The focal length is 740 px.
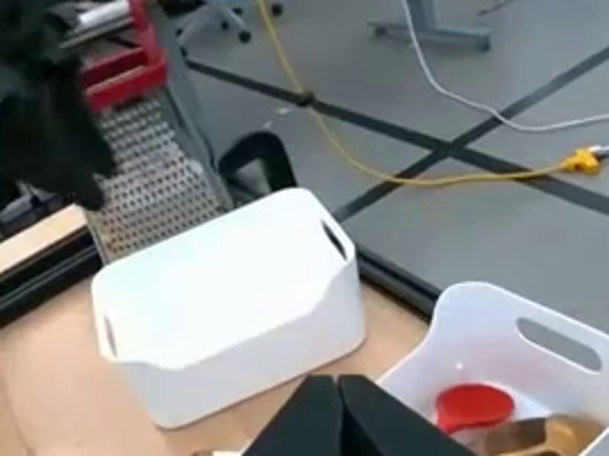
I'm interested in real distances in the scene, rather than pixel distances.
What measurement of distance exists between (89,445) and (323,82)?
306.2 cm

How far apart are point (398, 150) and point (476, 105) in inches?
15.50

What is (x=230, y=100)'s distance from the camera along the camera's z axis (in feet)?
11.886

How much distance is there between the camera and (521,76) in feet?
9.823

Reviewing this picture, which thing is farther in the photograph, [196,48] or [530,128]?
[196,48]

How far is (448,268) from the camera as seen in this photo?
6.860 feet

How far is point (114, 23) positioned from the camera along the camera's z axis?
615 millimetres

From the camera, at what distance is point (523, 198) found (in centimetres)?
228.6

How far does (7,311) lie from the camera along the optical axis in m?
0.730

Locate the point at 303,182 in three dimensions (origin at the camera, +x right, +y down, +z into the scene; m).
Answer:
(-0.010, -0.163, 2.744)

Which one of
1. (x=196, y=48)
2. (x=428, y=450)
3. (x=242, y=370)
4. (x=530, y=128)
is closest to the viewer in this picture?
(x=428, y=450)

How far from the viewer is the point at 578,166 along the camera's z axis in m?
2.349

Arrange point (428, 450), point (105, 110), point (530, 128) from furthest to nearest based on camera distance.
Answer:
1. point (530, 128)
2. point (105, 110)
3. point (428, 450)

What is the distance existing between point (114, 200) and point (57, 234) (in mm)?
240

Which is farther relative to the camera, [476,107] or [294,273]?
[476,107]

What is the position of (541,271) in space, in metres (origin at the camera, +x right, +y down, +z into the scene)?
(0.625, 0.118, 1.980)

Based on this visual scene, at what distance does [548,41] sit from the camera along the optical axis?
3183 mm

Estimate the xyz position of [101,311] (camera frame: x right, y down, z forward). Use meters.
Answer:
(-0.155, 0.064, 0.546)

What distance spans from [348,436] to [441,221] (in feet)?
7.387

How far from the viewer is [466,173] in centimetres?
250.0

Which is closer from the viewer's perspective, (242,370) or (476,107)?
(242,370)

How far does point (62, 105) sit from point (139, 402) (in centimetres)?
25.4

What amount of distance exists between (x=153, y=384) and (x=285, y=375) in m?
0.099
